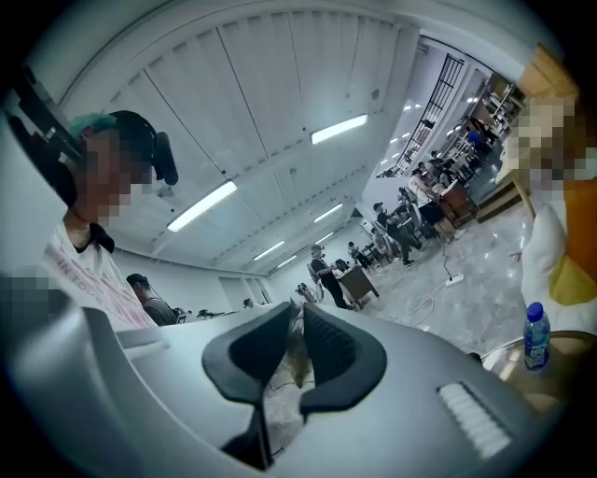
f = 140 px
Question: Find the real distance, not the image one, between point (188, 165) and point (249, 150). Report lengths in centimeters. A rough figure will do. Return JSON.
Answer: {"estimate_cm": 86}

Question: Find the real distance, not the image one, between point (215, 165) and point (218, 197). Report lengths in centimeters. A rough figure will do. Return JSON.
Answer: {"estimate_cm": 47}

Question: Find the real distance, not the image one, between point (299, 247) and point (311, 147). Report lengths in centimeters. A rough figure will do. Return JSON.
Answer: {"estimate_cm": 350}

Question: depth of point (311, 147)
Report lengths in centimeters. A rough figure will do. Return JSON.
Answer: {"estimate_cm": 237}

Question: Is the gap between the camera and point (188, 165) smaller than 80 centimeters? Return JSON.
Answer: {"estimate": false}

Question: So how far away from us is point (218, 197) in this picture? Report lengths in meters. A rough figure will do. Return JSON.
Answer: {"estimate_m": 1.75}

